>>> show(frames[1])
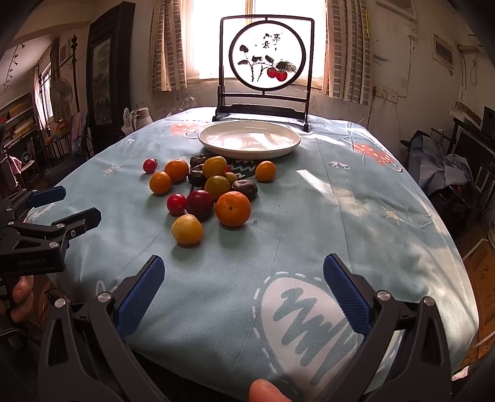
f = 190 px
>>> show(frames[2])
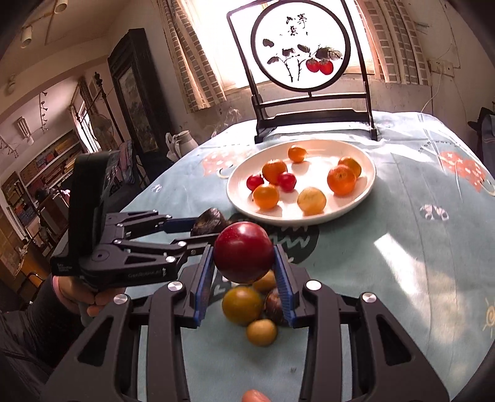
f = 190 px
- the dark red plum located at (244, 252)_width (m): 0.035
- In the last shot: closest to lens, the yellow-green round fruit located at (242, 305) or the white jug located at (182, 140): yellow-green round fruit
